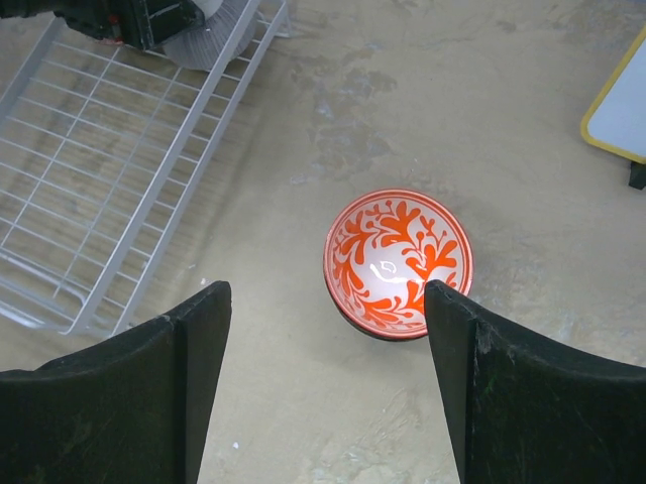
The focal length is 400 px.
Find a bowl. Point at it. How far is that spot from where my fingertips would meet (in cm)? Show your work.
Where the fingertips would meet: pixel (326, 289), depth ≈ 15.0 cm
Bowl: pixel (396, 241), depth ≈ 34.4 cm
Forward = object depth - fingertip depth = 34.4 - 15.0 = 19.4 cm
Right of the fingertips ≈ 5.9 cm
Down from the fingertips ≈ -2.1 cm
Total distance = sqrt(forward^2 + right^2 + down^2) = sqrt(19.4^2 + 5.9^2 + (-2.1)^2) = 20.4 cm
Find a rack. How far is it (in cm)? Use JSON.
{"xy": [113, 130], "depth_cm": 48.0}
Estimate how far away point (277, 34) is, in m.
0.488
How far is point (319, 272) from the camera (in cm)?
40.8
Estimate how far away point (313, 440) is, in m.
0.369
